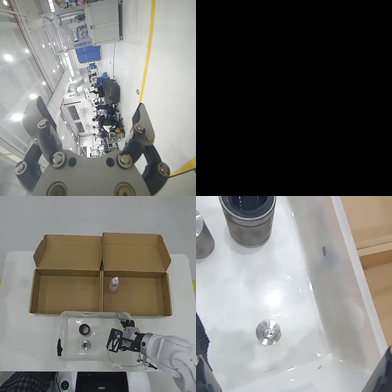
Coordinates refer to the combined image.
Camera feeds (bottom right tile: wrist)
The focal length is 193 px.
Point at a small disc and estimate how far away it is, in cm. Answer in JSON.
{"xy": [268, 332], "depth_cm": 23.5}
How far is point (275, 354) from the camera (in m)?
0.233
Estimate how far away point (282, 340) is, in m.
0.237
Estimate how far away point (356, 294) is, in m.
0.166
